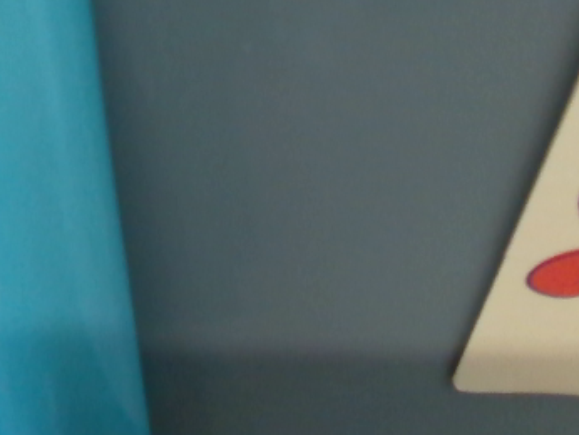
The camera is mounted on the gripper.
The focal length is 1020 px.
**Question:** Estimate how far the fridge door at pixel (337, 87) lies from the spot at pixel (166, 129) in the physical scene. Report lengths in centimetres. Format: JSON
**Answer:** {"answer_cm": 2.2}

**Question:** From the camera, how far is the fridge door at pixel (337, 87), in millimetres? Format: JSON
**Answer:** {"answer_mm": 124}

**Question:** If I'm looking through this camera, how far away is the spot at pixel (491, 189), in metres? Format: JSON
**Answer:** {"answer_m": 0.139}

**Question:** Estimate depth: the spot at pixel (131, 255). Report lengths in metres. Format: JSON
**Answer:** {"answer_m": 0.136}

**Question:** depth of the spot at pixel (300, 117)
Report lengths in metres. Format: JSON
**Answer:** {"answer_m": 0.127}

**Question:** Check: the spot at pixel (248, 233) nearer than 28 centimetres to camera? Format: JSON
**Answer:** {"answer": true}

